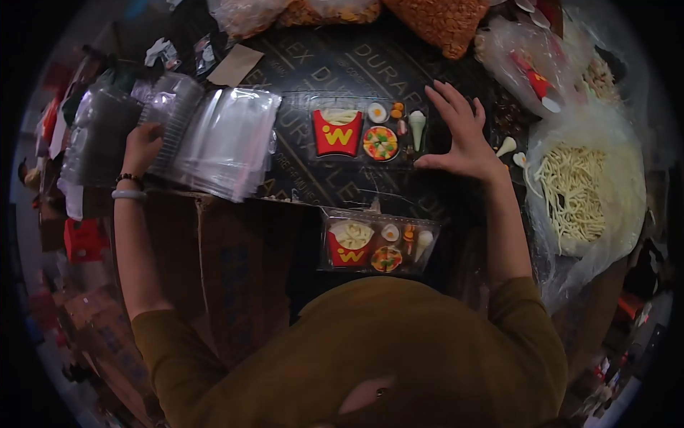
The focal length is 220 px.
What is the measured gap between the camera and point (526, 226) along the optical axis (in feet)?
1.119

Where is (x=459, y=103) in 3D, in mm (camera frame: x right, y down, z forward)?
(171, -162, 259)

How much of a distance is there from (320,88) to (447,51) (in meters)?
0.271

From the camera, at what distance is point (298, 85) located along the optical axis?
0.346 meters

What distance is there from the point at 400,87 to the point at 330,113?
0.143 m

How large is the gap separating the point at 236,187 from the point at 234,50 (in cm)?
31.1

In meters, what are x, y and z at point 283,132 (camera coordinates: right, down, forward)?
(-0.100, -0.140, 0.352)

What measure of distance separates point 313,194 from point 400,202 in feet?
0.471

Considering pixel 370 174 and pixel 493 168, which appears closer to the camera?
pixel 493 168

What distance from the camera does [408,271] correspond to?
406mm

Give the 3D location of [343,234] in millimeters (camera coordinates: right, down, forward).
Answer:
(3, 34, 375)

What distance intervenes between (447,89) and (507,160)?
0.206 metres

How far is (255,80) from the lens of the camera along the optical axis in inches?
13.59

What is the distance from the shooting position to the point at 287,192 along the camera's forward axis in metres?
0.360

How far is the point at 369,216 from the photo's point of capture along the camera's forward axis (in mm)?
363

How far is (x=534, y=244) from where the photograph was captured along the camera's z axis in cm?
32.9

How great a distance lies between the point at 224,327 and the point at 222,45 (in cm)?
63.8

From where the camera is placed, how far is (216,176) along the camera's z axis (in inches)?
13.86

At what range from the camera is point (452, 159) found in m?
0.270
